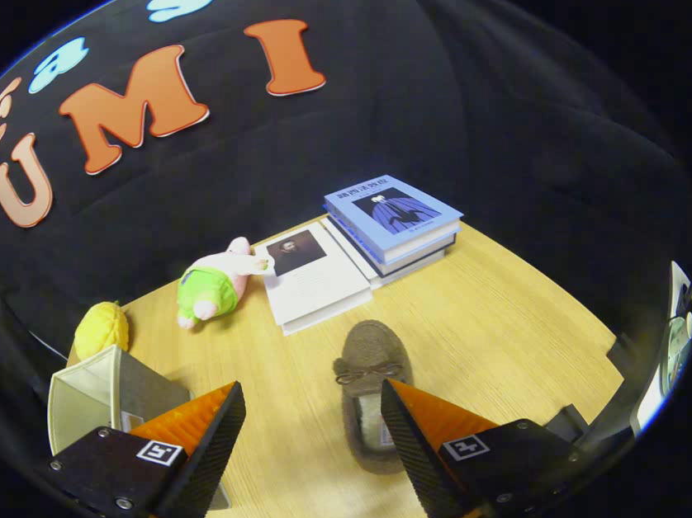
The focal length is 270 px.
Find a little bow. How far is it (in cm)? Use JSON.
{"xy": [354, 375], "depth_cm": 26.1}
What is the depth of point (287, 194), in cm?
70.6
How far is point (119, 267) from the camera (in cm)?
67.5
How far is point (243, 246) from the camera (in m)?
0.60
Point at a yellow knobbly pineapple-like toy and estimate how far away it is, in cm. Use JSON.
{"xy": [101, 328], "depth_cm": 44.2}
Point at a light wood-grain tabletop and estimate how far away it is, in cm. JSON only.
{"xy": [503, 313], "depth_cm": 32.6}
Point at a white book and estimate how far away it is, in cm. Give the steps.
Location: (312, 284)
Endpoints: (267, 293), (349, 256)
Size in the image = √((349 − 267)² + (293 − 256)²) = 90 px
Real size ≈ 16.6 cm
Distance = focal length × real size / size in the image = 270 × 16.6 / 90 = 49.8 cm
